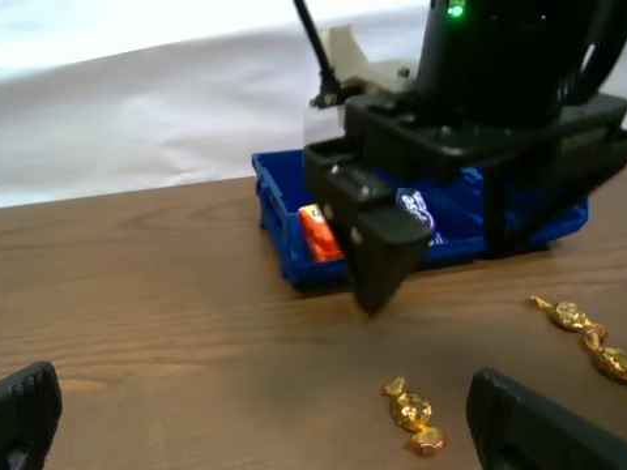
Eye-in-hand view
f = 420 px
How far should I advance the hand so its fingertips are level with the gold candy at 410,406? 0.130 metres
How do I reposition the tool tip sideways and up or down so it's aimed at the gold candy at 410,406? right: 0.093 metres, then down: 0.146 metres
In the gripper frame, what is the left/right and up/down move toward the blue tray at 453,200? right: 0.183 metres, then down: 0.087 metres
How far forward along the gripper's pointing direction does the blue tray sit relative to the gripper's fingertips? 0.347 metres
